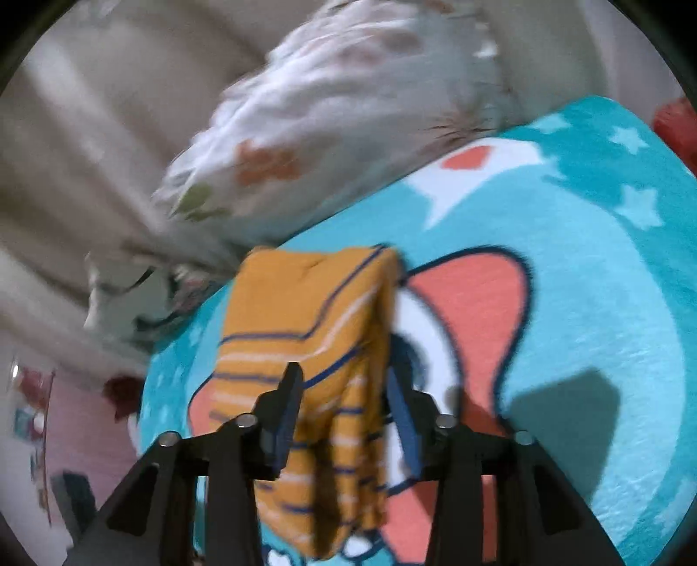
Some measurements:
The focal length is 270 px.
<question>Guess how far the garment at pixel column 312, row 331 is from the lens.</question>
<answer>approx. 20.8cm</answer>
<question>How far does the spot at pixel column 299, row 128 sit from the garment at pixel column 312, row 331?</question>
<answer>approx. 20.5cm</answer>
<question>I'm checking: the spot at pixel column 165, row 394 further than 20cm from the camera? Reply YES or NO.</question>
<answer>YES</answer>
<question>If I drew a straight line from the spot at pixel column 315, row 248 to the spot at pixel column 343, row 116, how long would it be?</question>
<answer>approx. 17.4cm</answer>
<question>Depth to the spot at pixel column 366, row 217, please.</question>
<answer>approx. 31.2cm</answer>
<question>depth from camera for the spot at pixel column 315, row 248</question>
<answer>approx. 34.8cm</answer>
